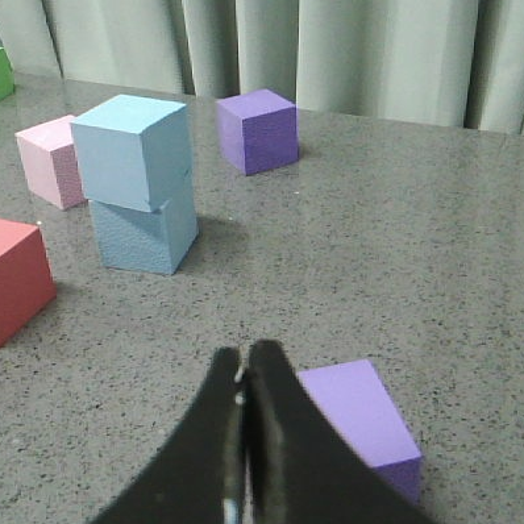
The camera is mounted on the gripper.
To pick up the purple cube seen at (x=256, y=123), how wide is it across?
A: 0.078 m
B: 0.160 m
A
